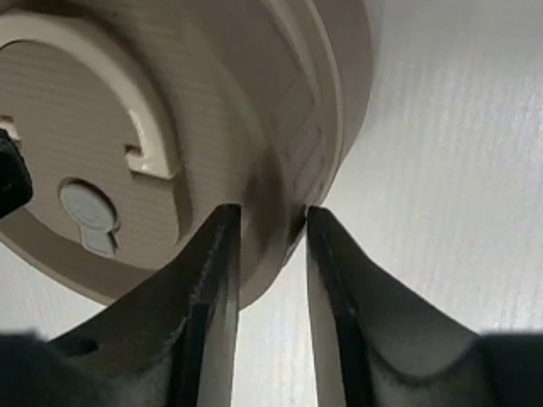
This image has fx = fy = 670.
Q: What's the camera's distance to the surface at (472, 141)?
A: 18.9 cm, roughly.
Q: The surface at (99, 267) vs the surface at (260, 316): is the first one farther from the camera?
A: No
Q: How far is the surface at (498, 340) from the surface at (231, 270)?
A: Around 8.6 cm, point to point.
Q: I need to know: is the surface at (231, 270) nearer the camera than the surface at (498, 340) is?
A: No
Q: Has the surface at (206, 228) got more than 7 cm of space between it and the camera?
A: Yes
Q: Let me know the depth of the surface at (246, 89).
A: Roughly 12.5 cm.
